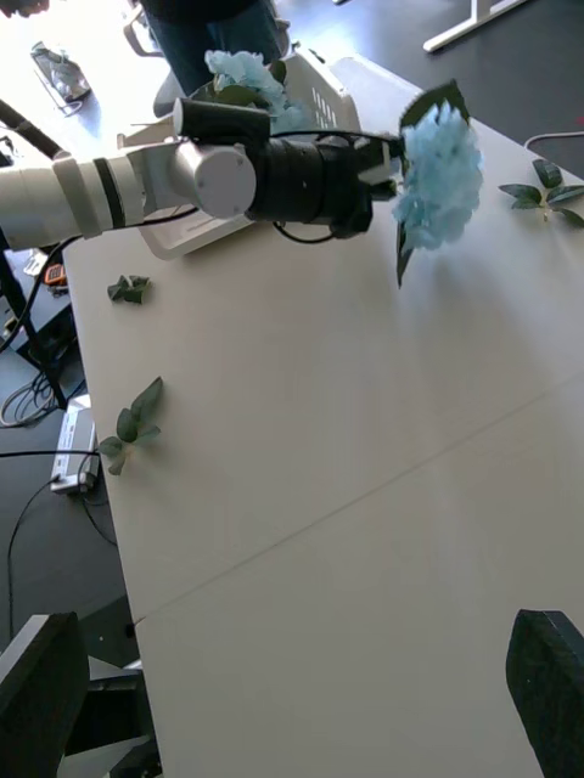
<question>Is the held blue flower located at (439, 175)'s width bigger than 8.5 inches? (Y/N)</question>
<answer>N.</answer>
<question>Tell me how far into the scene the held blue flower located at (439, 175) sits, measured from the camera. In inches, please. No need to be exact.</question>
<answer>20 inches.</answer>
